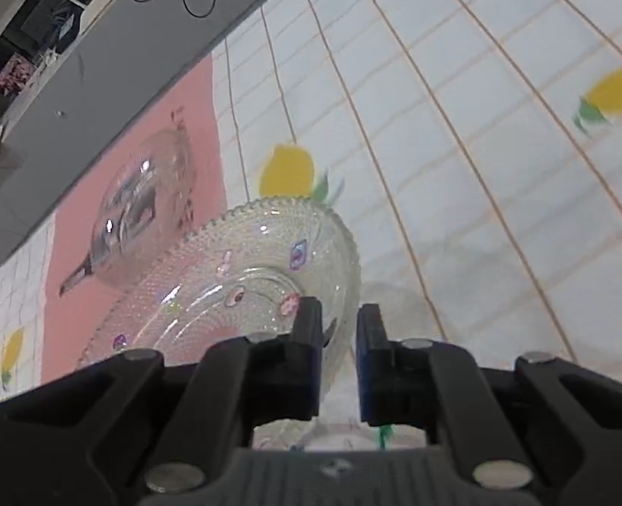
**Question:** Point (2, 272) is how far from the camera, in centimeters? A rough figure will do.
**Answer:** roughly 73cm

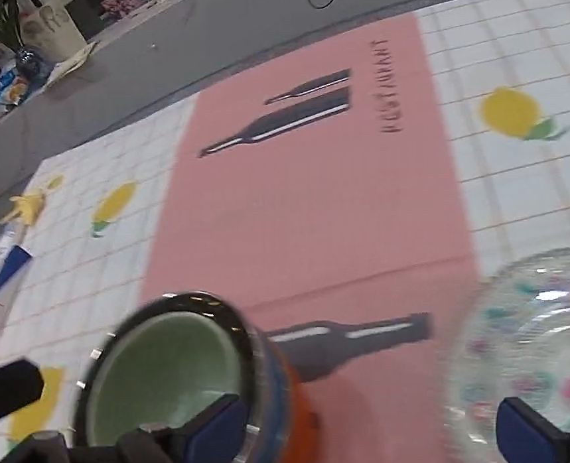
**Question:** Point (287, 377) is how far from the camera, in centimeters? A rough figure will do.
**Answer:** roughly 23cm

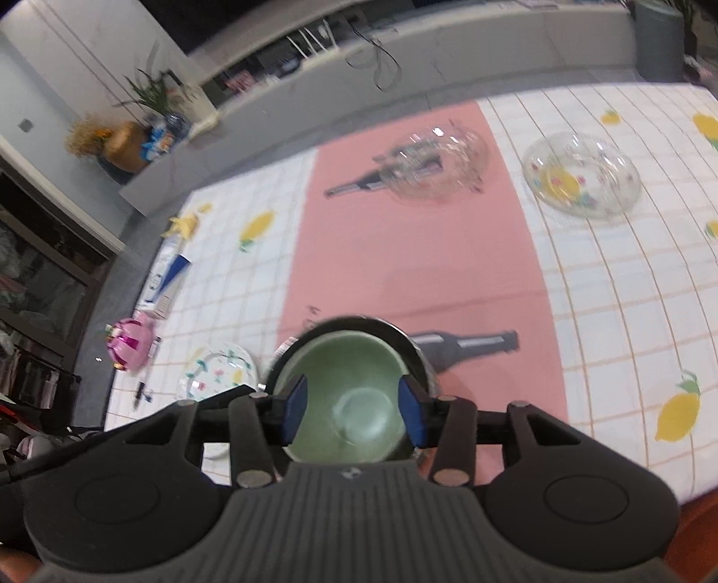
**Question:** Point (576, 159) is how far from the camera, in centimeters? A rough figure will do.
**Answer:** roughly 32cm

